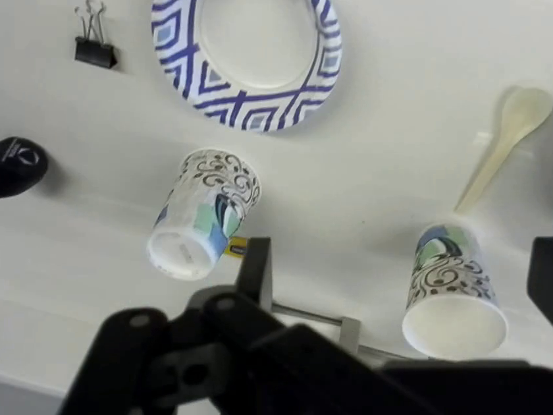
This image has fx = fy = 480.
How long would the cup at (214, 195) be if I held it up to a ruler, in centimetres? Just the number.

12.9

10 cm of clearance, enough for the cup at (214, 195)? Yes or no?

Yes.

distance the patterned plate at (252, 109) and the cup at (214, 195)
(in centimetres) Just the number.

8.4

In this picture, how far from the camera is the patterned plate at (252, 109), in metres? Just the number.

0.417

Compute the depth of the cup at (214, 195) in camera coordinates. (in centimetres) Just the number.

43.2

